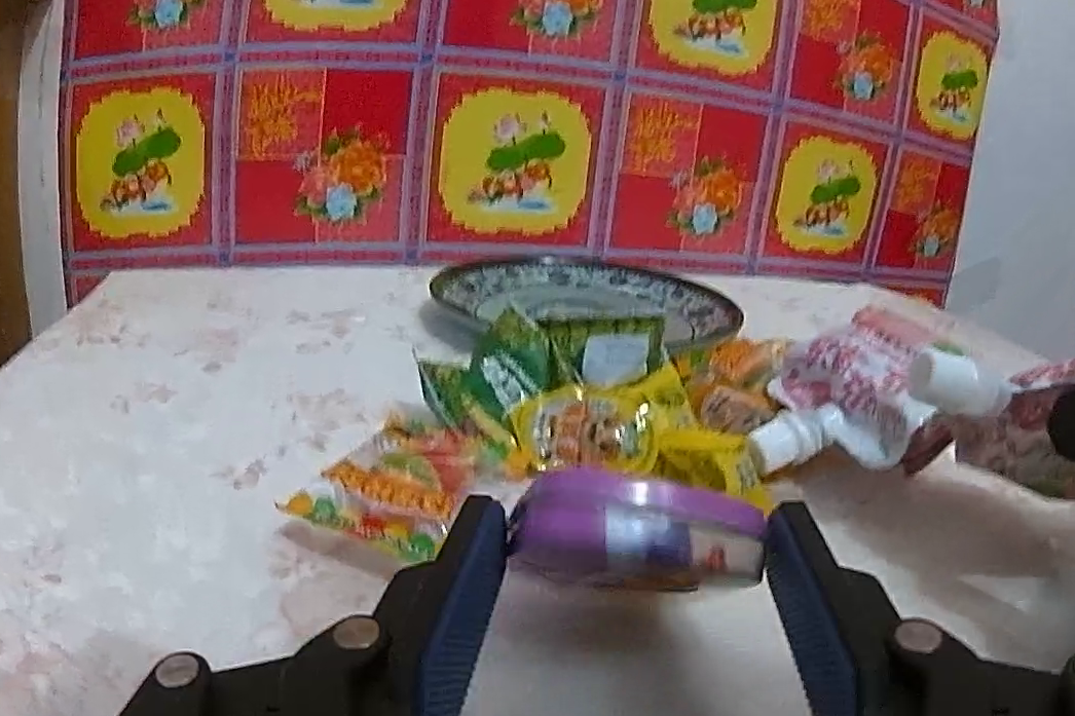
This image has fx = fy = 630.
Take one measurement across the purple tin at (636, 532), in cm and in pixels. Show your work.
Actual span ≈ 4.7 cm
Edges: (512, 517), (764, 549)
Span in pixels = sqrt((764 - 512)^2 + (549 - 517)^2) = 254 px
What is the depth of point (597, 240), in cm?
50.3
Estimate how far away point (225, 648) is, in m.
0.110
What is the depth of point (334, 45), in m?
0.371
